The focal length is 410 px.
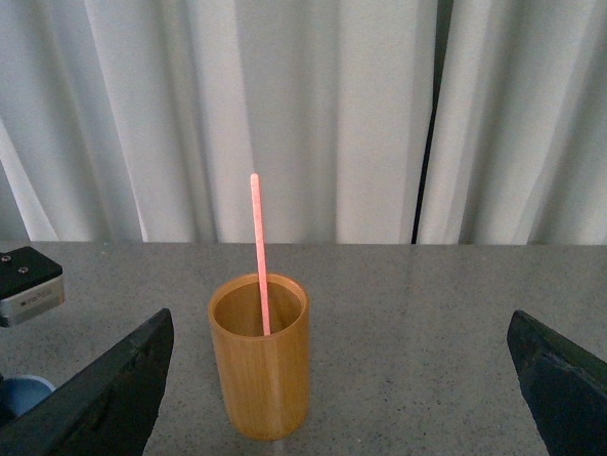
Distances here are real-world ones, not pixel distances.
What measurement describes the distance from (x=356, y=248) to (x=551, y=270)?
279 millimetres

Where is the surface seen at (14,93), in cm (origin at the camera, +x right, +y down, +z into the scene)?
(-38.6, -17.9, 53.5)

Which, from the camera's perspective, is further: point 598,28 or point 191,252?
point 191,252

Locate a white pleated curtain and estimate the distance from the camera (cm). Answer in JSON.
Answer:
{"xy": [331, 101], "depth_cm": 56.9}

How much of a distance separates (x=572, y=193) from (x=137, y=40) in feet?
2.173

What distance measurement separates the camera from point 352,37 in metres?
0.497

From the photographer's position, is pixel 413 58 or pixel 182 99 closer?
pixel 413 58

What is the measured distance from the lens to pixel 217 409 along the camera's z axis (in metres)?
0.389

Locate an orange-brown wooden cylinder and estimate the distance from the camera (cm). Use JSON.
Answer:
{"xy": [260, 373], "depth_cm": 31.1}

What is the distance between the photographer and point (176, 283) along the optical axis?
0.565 metres

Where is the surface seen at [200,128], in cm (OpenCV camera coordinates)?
(-15.3, -14.7, 59.9)

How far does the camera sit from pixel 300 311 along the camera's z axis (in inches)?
13.31

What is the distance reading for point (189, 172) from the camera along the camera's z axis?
0.634 metres

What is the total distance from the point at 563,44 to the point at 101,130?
63.9 cm

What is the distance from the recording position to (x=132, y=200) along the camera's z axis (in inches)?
24.86

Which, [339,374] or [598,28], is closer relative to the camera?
[339,374]

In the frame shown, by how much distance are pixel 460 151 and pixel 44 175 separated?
606 millimetres

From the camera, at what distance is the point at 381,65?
50.9 centimetres

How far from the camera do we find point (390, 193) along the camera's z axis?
604 millimetres
